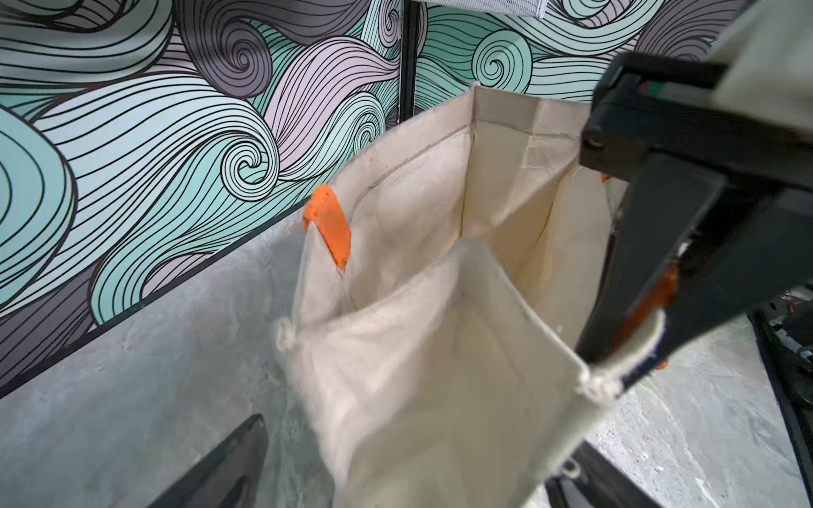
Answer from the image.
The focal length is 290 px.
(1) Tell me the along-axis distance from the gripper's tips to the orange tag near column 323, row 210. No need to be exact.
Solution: Ignoring sideways offset, the orange tag near column 323, row 210 is ahead of the fingertips along the gripper's pointing direction by 81 millimetres.
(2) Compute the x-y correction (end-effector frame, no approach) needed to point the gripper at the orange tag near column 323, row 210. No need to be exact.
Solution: Aligning the claw with the orange tag near column 323, row 210 in the gripper's frame takes 41 millimetres left and 41 millimetres up.
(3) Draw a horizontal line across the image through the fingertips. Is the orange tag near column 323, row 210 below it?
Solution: No.
